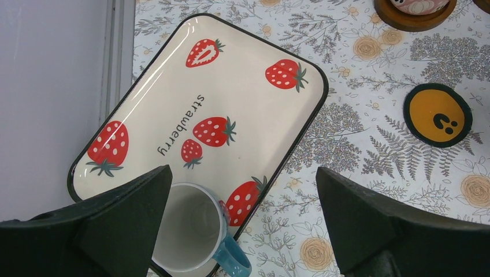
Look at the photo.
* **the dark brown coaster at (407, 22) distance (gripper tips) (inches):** 15
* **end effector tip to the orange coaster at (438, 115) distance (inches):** 13
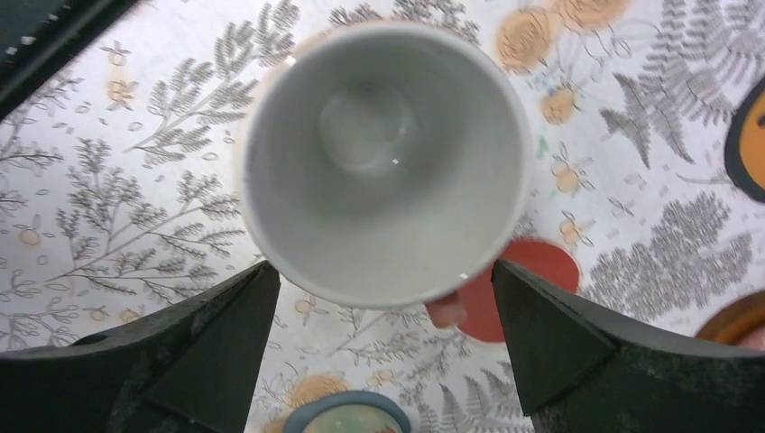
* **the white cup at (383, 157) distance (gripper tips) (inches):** 3
